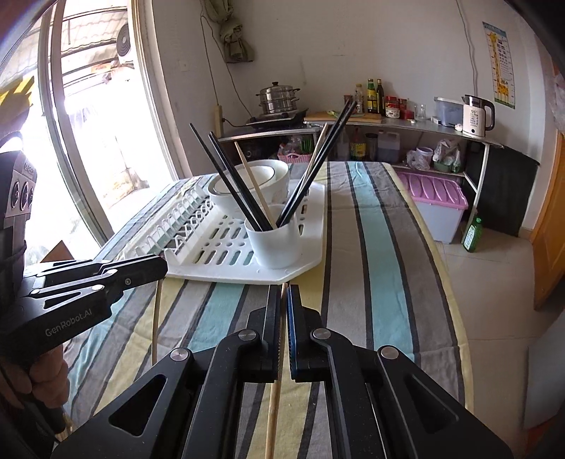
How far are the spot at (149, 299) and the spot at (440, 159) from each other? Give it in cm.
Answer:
164.8cm
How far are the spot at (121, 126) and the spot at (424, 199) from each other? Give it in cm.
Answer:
360.2cm
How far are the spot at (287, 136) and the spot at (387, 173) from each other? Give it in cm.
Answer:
99.7cm
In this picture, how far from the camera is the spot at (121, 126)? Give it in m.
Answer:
2.198m
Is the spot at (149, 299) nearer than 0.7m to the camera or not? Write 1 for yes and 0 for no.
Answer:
1
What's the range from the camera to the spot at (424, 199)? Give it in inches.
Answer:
40.8in
